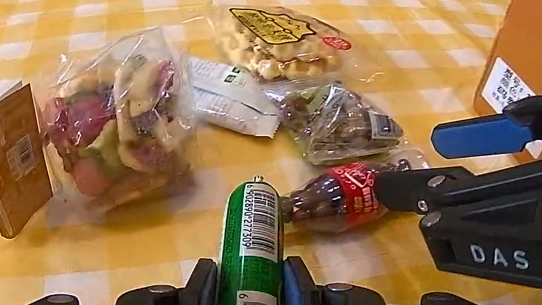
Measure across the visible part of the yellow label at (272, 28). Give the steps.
Physical size: about 4.7 cm
Opposite edges: (240, 22), (309, 35)
Size in the image = sqrt((309 - 240)^2 + (35 - 22)^2) = 70 px
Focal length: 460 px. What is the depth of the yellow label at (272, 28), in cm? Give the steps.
Depth = focal length * physical size / size in the image = 460 * 4.7 / 70 = 30.9 cm
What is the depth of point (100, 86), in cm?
19.2
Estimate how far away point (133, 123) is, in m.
0.19
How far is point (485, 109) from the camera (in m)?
0.29
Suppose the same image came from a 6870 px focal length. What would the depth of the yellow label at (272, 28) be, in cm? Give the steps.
Depth = focal length * physical size / size in the image = 6870 * 4.7 / 70 = 461.3 cm
